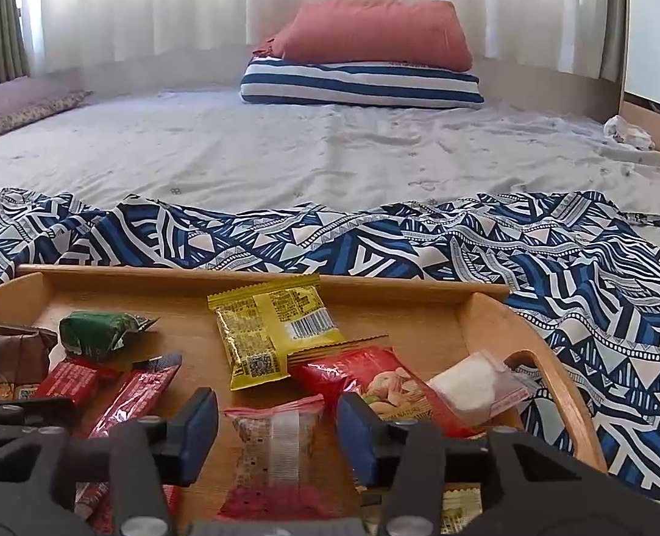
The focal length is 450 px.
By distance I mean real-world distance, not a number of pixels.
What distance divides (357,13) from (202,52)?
0.59 metres

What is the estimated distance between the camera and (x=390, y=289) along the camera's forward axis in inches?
12.24

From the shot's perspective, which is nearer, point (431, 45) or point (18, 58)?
point (431, 45)

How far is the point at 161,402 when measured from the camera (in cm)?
22.1

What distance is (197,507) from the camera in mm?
168

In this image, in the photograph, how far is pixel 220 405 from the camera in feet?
0.74

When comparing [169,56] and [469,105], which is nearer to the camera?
[469,105]

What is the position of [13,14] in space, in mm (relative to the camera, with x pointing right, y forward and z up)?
(-1140, 1193, 980)

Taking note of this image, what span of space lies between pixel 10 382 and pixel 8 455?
0.18 meters

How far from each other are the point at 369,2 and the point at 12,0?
1297 mm

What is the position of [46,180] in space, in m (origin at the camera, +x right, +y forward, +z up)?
(-0.427, 0.589, 0.140)

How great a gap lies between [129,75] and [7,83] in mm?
458

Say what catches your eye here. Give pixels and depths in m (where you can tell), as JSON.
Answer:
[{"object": "tray", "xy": [224, 276], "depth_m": 0.308}, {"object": "red nut bag", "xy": [370, 382], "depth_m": 0.198}, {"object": "pink-and-clear packet", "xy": [276, 443]}, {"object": "white packet", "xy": [468, 388], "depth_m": 0.219}, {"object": "yellow packet", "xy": [273, 334], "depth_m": 0.260}]

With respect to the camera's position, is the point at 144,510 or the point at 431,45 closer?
the point at 144,510

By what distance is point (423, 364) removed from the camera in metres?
0.27

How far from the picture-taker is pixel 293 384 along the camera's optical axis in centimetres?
23.8

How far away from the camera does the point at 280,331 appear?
0.26 m

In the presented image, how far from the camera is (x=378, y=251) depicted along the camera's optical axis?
1.300ft
